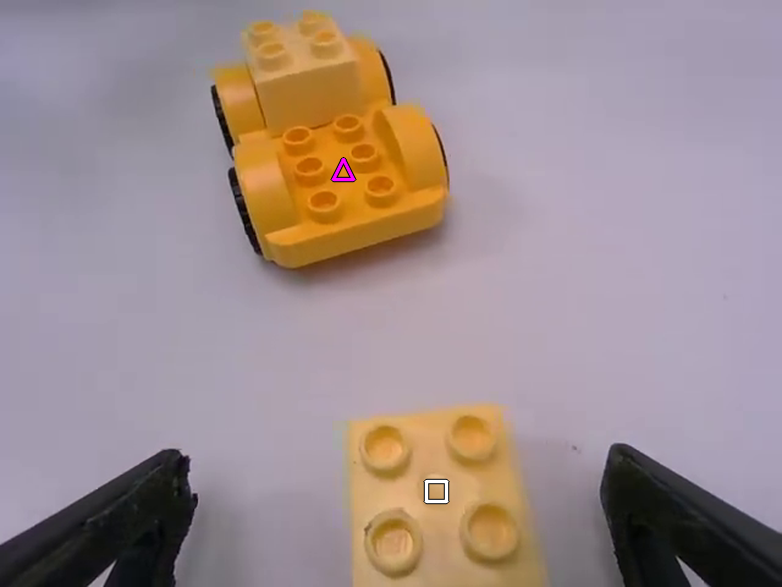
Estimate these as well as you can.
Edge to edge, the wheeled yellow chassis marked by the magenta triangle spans 0.054 m.
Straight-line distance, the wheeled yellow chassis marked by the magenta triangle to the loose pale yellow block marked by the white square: 0.095 m.
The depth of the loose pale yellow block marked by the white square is 0.089 m.
